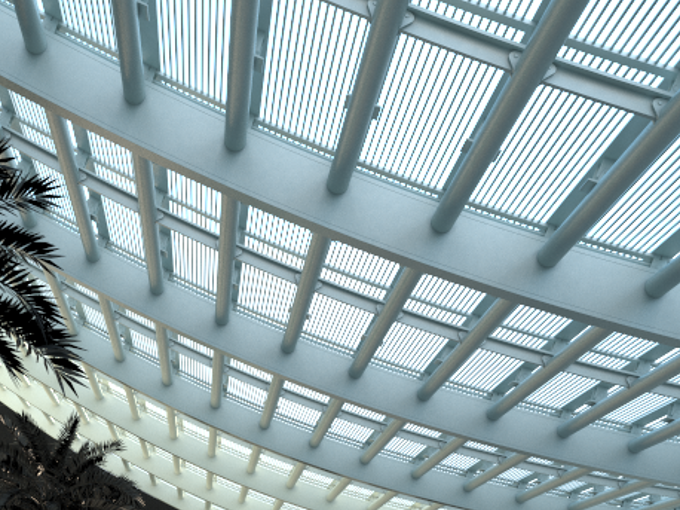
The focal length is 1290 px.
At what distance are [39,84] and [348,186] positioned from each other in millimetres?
2808

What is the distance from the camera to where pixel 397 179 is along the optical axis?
1194cm

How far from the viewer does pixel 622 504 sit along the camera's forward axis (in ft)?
77.6

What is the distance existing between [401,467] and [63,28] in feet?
43.2

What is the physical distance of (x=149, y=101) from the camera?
11.8m

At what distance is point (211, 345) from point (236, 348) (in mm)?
338

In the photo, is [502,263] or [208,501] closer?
[502,263]

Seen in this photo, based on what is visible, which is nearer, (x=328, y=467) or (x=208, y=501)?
(x=328, y=467)

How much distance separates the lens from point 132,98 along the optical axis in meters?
11.6

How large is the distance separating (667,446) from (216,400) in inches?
320

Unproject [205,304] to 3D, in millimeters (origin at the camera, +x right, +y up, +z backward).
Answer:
(-1776, -623, -17572)

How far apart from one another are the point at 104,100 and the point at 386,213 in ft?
8.59

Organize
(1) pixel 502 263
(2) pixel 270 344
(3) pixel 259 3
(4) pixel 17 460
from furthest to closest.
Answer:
(4) pixel 17 460
(2) pixel 270 344
(1) pixel 502 263
(3) pixel 259 3

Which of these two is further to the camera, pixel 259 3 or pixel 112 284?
pixel 112 284

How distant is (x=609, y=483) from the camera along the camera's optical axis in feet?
67.8

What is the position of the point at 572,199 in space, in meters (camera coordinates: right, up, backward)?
(1.88, 0.40, -11.30)

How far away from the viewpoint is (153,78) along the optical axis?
1202 centimetres

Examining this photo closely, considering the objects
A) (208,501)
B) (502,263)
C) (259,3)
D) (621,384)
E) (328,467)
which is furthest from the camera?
(208,501)

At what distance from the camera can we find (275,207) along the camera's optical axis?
38.1 ft

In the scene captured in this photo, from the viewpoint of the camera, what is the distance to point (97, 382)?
2759 cm

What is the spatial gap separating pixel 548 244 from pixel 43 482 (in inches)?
1274

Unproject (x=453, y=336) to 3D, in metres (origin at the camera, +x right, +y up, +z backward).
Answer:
(1.25, -0.90, -14.75)

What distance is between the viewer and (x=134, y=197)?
14.8 metres
